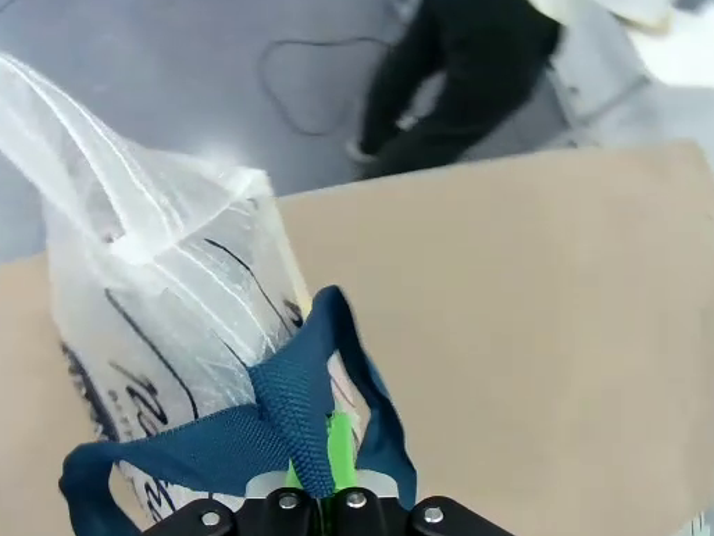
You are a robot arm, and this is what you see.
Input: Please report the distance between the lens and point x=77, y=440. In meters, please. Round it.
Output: 0.41m
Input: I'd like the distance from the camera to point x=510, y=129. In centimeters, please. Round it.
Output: 172cm
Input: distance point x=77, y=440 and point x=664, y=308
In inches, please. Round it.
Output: 30in
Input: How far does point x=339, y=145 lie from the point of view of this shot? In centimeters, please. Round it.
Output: 154cm
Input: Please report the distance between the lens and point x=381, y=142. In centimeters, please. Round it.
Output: 140cm
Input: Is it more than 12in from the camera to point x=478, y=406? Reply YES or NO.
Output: YES
